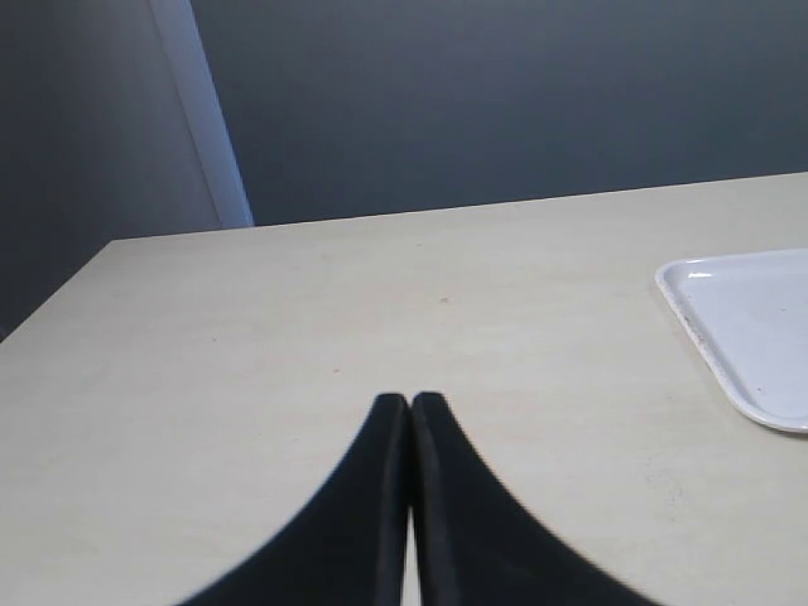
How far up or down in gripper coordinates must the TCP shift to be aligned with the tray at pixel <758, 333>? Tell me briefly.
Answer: Move the gripper 12.0 cm down.
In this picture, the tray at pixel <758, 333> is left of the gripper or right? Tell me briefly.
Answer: The tray at pixel <758, 333> lies to the gripper's right.
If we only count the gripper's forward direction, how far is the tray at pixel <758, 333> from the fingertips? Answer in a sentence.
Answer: Measured along the approach axis, the fingertips are short of the tray at pixel <758, 333> by 29.4 cm.
